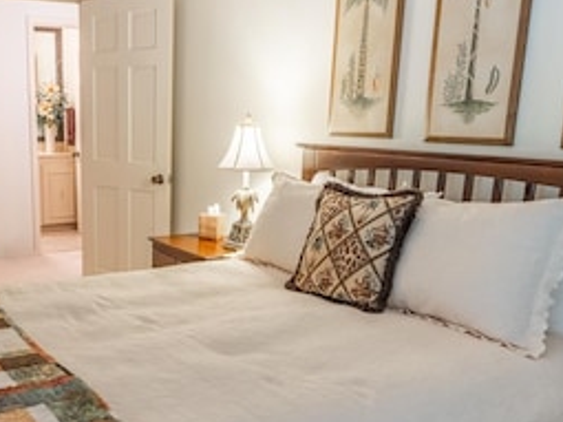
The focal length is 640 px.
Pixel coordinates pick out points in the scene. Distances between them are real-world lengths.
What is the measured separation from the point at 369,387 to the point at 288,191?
135 centimetres

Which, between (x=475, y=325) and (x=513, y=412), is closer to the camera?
(x=513, y=412)

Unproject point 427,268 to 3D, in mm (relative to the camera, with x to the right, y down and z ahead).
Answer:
(445, 193, 2207)

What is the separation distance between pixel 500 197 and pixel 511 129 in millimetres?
257

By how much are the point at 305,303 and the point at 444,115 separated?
3.31ft

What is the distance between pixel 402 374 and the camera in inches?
66.5

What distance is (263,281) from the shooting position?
8.48ft

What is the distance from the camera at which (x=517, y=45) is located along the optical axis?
2552mm

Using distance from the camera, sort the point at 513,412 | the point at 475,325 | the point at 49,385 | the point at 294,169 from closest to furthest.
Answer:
the point at 49,385 < the point at 513,412 < the point at 475,325 < the point at 294,169

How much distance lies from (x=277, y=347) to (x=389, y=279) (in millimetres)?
568

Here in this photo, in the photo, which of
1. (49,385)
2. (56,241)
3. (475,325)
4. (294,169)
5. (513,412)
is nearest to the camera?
(49,385)

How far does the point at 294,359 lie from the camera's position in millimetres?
1762

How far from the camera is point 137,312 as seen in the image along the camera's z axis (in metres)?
2.07

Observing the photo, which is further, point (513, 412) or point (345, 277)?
point (345, 277)

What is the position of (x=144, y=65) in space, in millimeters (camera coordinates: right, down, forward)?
(-884, -918, 4082)

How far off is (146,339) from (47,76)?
585 cm

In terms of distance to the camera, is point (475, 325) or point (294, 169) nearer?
point (475, 325)

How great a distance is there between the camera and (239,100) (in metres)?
3.79

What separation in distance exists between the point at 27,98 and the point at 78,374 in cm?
486

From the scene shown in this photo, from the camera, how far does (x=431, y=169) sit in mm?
2753

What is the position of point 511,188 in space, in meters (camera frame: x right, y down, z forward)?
(0.79, -0.07, 2.55)

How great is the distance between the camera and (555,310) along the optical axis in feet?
7.06

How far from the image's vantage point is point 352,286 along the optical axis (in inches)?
89.8
